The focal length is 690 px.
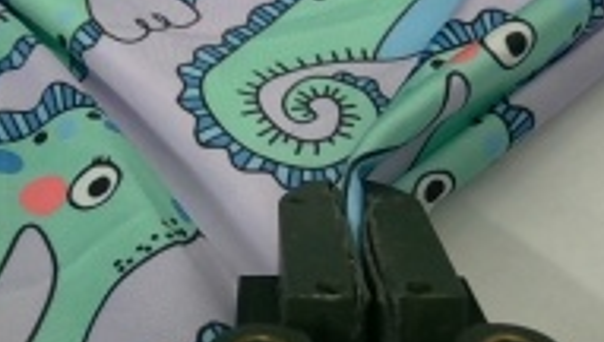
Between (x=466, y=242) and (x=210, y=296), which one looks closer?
(x=210, y=296)

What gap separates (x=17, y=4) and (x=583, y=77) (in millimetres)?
118

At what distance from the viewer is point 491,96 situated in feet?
0.365

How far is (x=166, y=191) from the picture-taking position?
0.369ft

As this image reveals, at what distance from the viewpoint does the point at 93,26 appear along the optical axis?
140mm

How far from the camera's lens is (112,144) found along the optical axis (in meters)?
0.121

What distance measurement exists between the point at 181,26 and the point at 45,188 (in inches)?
1.83

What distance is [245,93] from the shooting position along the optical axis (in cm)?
12.6

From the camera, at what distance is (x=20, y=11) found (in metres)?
0.153

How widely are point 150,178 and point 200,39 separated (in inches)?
1.50

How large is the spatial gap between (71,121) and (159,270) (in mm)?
43

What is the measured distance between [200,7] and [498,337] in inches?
4.07

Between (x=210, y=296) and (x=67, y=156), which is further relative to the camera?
(x=67, y=156)

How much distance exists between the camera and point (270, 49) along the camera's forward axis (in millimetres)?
137

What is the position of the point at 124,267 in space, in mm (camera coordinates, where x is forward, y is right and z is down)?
(101, -26, 14)

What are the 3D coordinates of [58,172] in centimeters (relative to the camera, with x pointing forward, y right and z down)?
(11.9, -4.2, 0.0)

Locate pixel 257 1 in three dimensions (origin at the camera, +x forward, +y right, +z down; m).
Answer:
(0.150, -0.010, -0.036)

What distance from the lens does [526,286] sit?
119mm

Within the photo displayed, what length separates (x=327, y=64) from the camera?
131mm

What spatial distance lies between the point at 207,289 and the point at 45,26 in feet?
0.258
